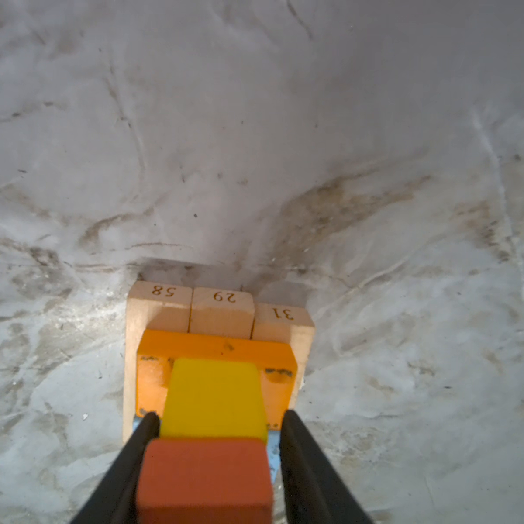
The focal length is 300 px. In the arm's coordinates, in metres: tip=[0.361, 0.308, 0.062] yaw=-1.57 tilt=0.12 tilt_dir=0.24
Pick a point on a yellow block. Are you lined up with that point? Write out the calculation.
Yellow block: pixel (215, 394)
Where the gripper would land: (220, 344)
Offset right in the picture ≈ -0.001 m
Offset up in the picture ≈ 0.015 m (measured parallel to the ground, though from here the point appears below the landing spot)
Picture right, in the arm's axes = (cos(yaw), sin(yaw)) = (cos(-1.57), sin(-1.57)) = (0.001, -1.000)
Picture up, in the arm's axes = (-sin(yaw), cos(yaw)) = (1.000, 0.001)
Move = offset right · picture right + offset up · picture up = -0.001 · (0.001, -1.000) + 0.015 · (1.000, 0.001) = (0.015, 0.001) m
New position = tip + move = (0.361, 0.308) + (0.015, 0.001) = (0.376, 0.309) m
Distance to move = √(0.015² + 0.001²) = 0.015 m
Lined up (within 0.02 m)? 0.015 < 0.02, so yes
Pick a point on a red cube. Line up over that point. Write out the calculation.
Red cube: pixel (207, 480)
Where the gripper would land: (220, 344)
Offset right in the picture ≈ -0.002 m
Offset up in the picture ≈ 0.015 m (measured parallel to the ground, though from here the point appears below the landing spot)
Picture right, in the arm's axes = (cos(yaw), sin(yaw)) = (cos(-1.57), sin(-1.57)) = (0.001, -1.000)
Picture up, in the arm's axes = (-sin(yaw), cos(yaw)) = (1.000, 0.001)
Move = offset right · picture right + offset up · picture up = -0.002 · (0.001, -1.000) + 0.015 · (1.000, 0.001) = (0.015, 0.002) m
New position = tip + move = (0.361, 0.308) + (0.015, 0.002) = (0.376, 0.310) m
Distance to move = √(0.015² + 0.002²) = 0.015 m
Already lined up (within 0.02 m)? 0.015 < 0.02, so yes
